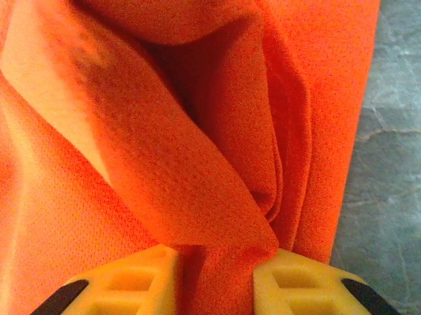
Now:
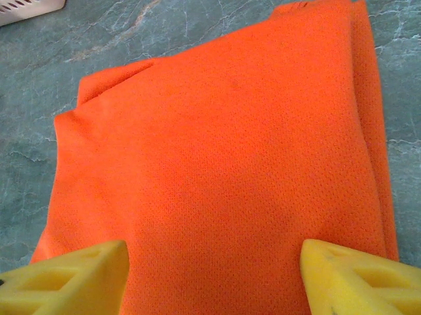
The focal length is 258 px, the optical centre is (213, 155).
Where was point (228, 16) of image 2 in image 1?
out of view
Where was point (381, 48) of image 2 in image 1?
out of view
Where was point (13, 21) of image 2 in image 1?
out of view
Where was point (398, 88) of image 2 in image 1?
out of view
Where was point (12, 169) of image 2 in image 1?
out of view
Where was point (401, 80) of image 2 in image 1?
out of view
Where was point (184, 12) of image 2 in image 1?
out of view
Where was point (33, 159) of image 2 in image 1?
out of view
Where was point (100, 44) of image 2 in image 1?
out of view
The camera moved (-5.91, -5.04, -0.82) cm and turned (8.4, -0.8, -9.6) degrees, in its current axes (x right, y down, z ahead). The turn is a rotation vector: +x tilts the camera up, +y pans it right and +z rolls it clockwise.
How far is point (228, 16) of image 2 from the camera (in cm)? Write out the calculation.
Same point in image 1: out of view, so can't triangulate
Estimated depth: about 16.9 cm
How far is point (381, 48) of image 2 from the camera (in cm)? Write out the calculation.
Same point in image 1: out of view, so can't triangulate
Estimated depth: about 12.3 cm
